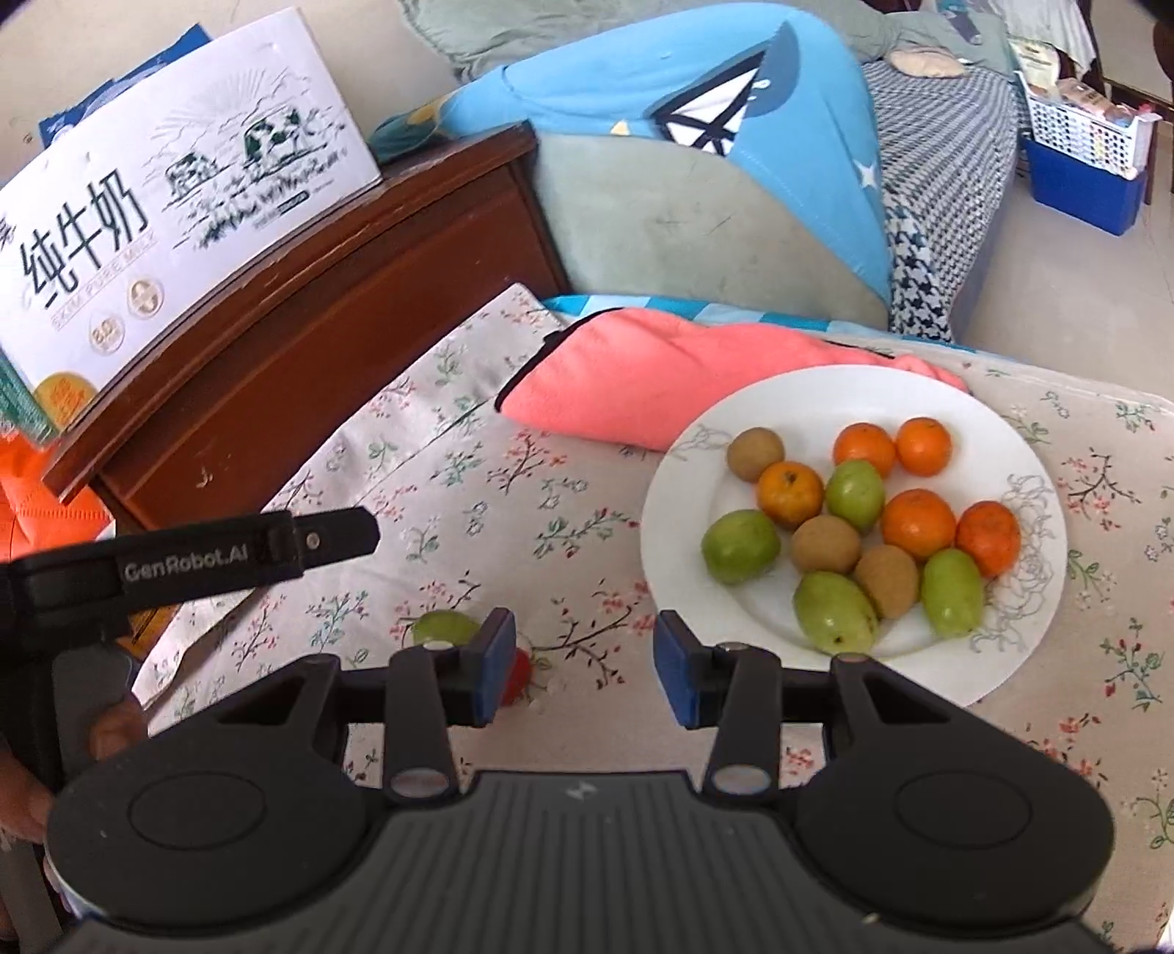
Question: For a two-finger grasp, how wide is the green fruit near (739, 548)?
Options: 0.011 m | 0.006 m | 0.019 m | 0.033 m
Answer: 0.033 m

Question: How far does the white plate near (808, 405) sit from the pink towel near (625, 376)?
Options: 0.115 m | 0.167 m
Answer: 0.115 m

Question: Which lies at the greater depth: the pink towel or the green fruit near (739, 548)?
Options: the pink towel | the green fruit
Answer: the pink towel

